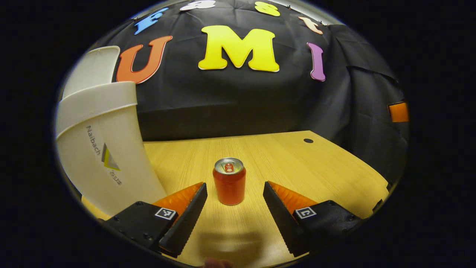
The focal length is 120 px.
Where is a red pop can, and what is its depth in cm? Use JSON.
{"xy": [229, 181], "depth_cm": 18.2}
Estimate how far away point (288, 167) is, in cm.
33.2
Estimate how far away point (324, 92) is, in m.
0.50
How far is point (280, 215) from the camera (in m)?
0.08
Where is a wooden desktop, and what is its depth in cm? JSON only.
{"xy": [290, 160], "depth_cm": 37.1}
